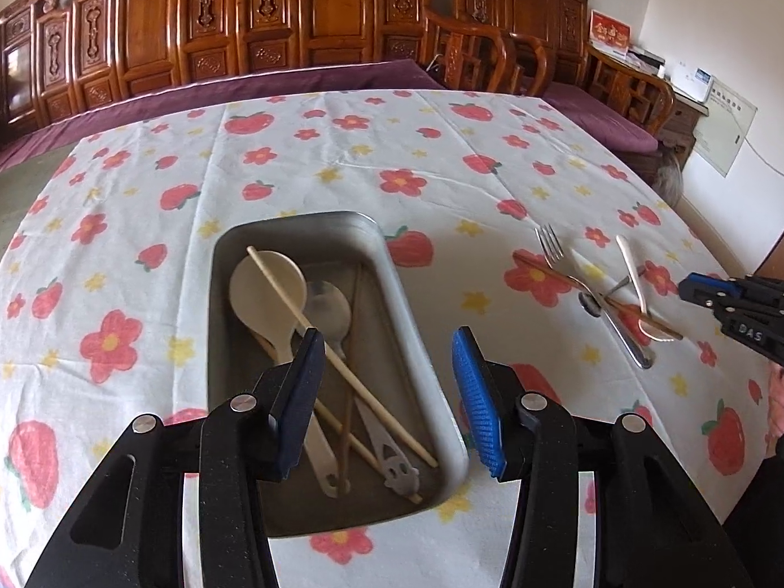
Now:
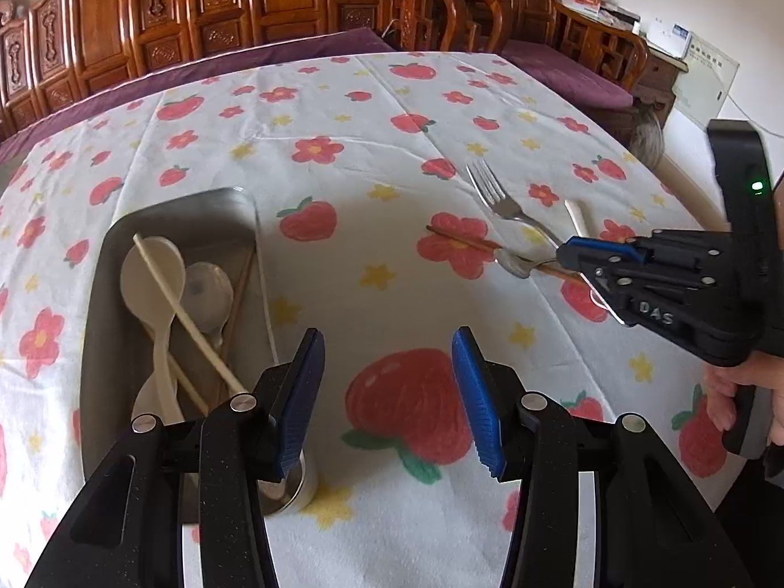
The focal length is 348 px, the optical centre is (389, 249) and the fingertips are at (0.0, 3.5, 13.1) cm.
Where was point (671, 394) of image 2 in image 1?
[701, 406]
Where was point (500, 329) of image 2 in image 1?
[573, 349]
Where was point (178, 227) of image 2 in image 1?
[289, 244]
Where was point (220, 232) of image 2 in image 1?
[329, 252]
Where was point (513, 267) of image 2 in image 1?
[580, 298]
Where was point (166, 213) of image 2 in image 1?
[280, 229]
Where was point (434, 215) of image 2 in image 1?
[514, 251]
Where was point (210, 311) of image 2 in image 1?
[330, 327]
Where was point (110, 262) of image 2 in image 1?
[219, 274]
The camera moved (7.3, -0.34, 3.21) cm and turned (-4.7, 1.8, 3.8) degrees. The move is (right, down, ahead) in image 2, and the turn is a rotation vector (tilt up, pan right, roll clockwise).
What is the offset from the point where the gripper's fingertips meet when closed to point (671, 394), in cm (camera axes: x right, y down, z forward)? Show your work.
Same point in image 1: (701, 406)
Lens distortion: too large to triangulate
Depth by eye ≈ 18.8 cm
Right of the camera ≈ 22.3 cm
Down from the camera ≈ 11.4 cm
From the fingertips = (right, down, depth) − fingertips = (22.3, 11.4, 18.8) − (0.0, 3.5, 13.1) = (22.3, 7.9, 5.7) cm
Between the fingers? no
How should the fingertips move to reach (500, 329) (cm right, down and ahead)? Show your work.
Same point in image 1: (573, 349)
Lens distortion: too large to triangulate
Depth by eye ≈ 22.8 cm
Right of the camera ≈ 7.7 cm
Down from the camera ≈ 5.5 cm
From the fingertips = (right, down, depth) − fingertips = (7.7, 5.5, 22.8) − (0.0, 3.5, 13.1) = (7.7, 2.0, 9.7) cm
Between the fingers? no
